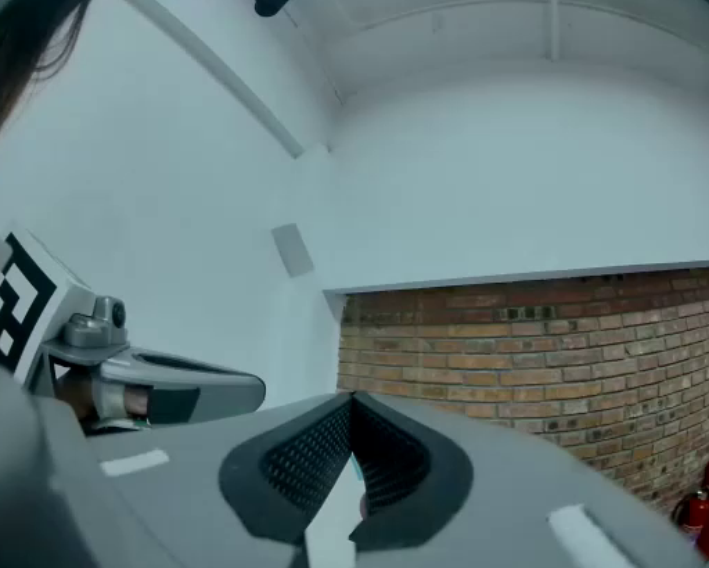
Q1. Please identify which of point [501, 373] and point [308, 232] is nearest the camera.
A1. point [501, 373]

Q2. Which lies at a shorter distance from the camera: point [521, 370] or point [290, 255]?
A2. point [521, 370]

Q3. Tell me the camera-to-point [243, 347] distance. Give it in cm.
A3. 68.6

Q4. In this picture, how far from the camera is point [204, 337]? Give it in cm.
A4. 57.7

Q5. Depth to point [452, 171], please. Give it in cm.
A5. 78.2

